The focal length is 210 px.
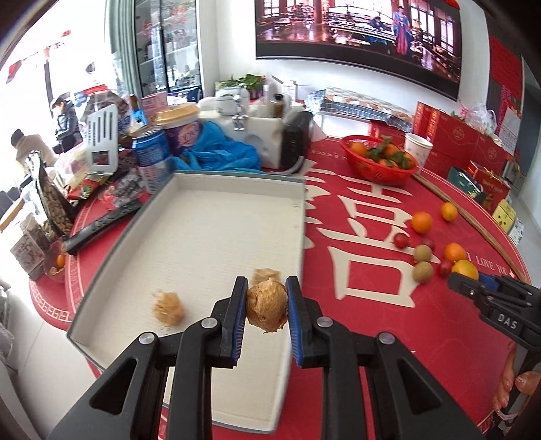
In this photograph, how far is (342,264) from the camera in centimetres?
22.3

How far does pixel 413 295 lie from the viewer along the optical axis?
186 millimetres

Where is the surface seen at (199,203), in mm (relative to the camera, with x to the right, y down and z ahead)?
(-99, -41, 299)

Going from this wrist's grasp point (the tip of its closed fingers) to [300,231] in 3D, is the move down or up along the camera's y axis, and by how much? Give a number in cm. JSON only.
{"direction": "up", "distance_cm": 3.5}

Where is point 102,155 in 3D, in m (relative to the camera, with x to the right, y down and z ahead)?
(-0.321, -0.150, 0.297)

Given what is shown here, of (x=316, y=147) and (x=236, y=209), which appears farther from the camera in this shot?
(x=316, y=147)

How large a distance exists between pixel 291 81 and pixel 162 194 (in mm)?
1699

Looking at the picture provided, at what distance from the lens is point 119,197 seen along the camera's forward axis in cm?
30.8

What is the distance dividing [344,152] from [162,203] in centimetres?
40.6

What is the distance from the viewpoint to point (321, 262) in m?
0.227

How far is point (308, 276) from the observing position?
0.214 metres

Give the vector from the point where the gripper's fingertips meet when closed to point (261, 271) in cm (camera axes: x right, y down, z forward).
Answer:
(-0.3, 0.2, 5.8)

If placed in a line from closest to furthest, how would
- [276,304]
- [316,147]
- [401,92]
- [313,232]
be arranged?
[276,304] → [313,232] → [316,147] → [401,92]

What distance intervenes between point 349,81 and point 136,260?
1.977 m

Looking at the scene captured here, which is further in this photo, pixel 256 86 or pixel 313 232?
pixel 256 86

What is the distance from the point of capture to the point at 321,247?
0.793 ft

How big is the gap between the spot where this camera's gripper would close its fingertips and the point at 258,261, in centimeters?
9.5

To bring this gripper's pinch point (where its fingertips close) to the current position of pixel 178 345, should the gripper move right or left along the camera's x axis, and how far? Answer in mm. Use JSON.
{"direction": "left", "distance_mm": 34}

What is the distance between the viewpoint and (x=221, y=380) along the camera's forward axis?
136 millimetres

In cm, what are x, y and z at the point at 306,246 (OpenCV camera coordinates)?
(4.9, 1.9, 24.4)

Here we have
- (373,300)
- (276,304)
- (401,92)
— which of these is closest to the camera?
(276,304)

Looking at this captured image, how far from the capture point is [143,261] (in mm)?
223

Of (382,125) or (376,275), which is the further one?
(382,125)

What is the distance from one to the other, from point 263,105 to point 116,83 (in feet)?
8.022

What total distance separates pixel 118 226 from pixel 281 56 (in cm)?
187.3

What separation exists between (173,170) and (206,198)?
83 millimetres

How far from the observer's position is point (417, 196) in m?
0.324
